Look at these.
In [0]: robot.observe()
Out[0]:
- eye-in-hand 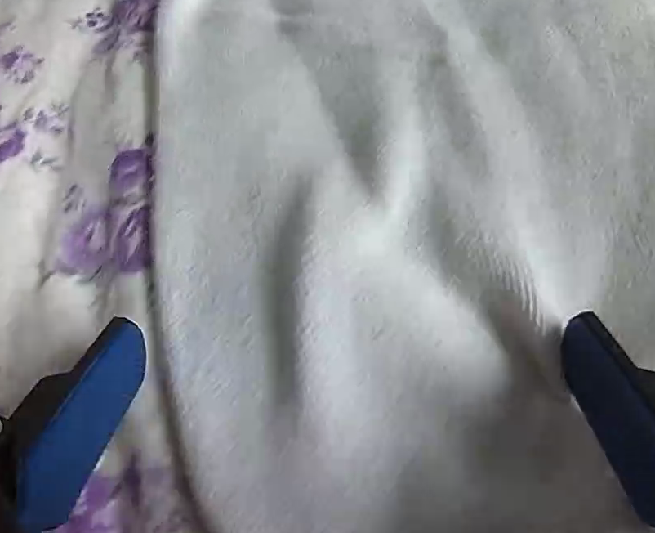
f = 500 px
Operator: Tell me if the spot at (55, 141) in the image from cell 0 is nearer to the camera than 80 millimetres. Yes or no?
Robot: No.
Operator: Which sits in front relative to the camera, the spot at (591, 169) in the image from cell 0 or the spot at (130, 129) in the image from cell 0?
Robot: The spot at (591, 169) in the image from cell 0.
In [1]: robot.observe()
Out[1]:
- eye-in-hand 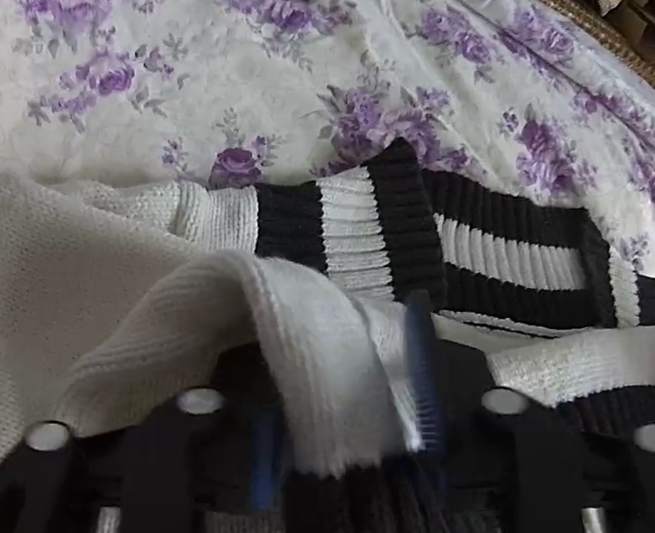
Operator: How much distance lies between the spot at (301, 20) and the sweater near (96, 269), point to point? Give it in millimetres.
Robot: 142 millimetres.
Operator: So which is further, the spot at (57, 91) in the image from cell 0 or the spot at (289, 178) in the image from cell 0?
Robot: The spot at (57, 91) in the image from cell 0.
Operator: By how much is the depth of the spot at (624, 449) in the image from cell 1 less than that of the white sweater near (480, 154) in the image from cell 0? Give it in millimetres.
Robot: 56 millimetres.
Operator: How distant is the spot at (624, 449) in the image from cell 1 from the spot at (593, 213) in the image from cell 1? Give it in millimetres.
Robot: 209 millimetres.
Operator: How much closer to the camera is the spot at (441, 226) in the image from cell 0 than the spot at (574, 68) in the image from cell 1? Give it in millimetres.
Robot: 139 millimetres.
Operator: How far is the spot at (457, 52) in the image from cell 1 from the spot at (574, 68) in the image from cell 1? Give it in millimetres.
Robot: 92 millimetres.
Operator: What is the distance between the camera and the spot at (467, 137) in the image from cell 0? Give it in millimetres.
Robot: 128 millimetres.
